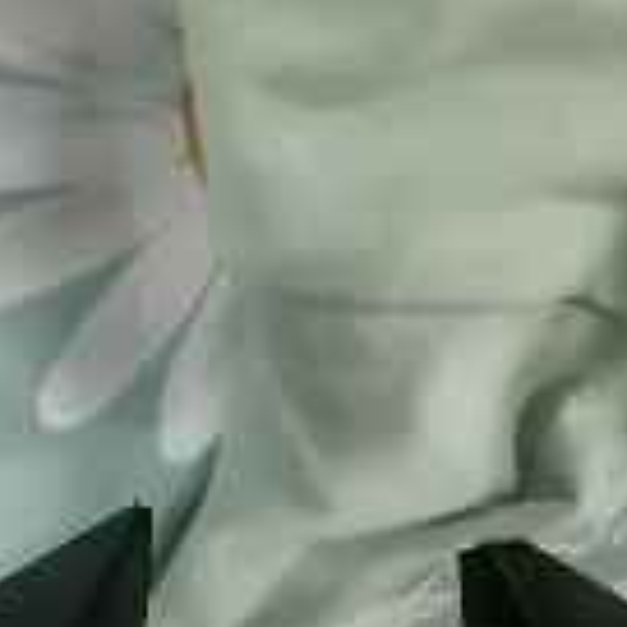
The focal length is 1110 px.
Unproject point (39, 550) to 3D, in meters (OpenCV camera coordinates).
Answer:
(-0.045, 0.039, 0.179)

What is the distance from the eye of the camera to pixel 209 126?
154 mm

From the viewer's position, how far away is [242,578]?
201 millimetres

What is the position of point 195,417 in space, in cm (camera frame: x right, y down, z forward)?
(-1.9, 1.7, 18.0)

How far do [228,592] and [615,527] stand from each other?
9.5cm

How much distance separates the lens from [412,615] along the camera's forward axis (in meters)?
0.229

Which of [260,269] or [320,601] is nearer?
[260,269]

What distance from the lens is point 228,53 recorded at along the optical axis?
14.9 centimetres

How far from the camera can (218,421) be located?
0.182 m

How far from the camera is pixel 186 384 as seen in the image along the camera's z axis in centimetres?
17.6

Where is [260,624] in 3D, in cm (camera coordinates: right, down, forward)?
(-1.0, 5.9, 20.9)

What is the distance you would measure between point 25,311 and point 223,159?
35mm

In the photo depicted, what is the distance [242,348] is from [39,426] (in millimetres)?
34

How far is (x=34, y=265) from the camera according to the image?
0.155m

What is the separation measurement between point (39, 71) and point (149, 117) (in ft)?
0.053

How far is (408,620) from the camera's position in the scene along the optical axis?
0.228 metres

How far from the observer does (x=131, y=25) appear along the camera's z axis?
0.476 feet

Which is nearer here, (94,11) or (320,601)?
(94,11)

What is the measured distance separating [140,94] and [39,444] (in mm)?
56
